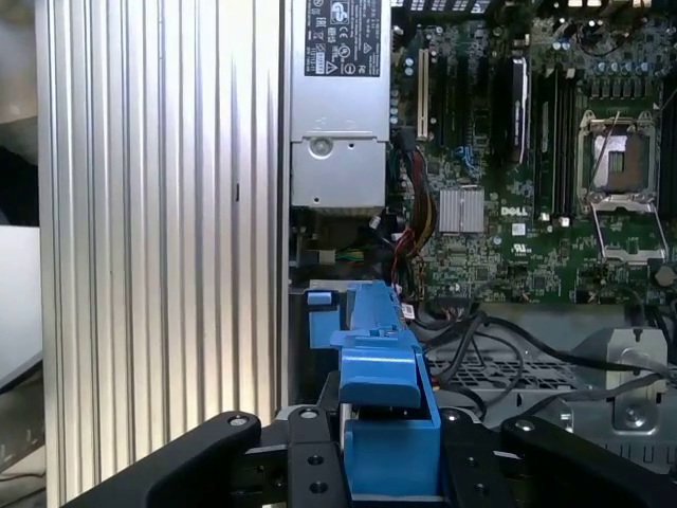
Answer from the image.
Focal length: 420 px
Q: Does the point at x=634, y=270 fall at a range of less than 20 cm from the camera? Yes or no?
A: No
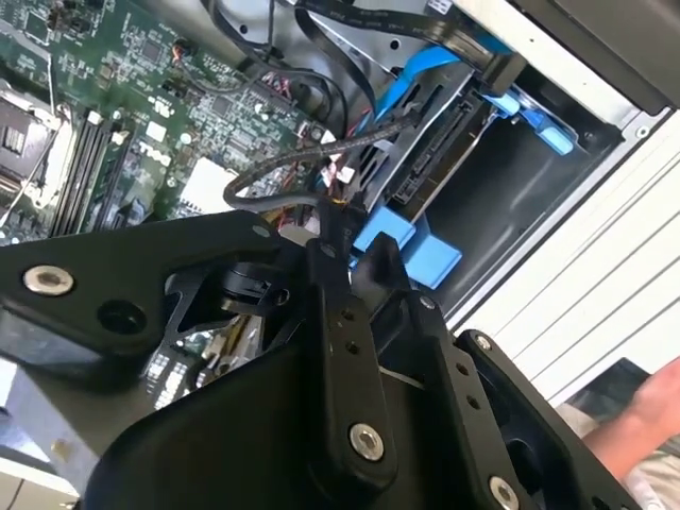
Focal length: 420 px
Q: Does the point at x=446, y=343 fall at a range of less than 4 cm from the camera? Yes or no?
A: No
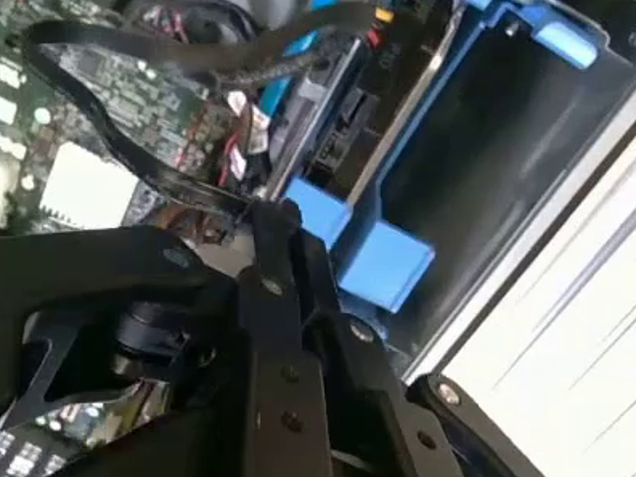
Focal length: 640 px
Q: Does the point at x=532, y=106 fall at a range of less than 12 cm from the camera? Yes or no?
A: No
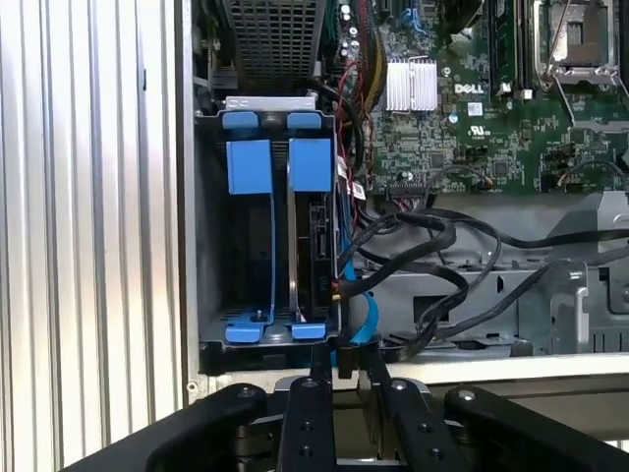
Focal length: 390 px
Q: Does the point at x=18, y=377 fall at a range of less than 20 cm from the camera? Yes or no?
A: No
